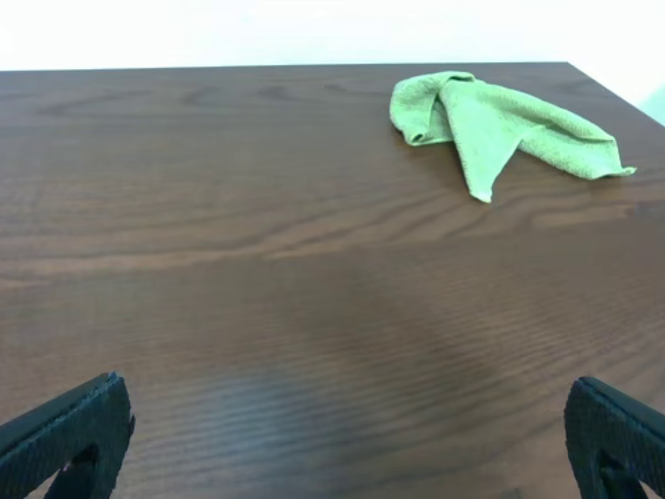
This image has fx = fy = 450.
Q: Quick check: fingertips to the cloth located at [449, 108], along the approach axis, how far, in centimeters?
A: 38.1 cm
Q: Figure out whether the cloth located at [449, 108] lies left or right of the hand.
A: right
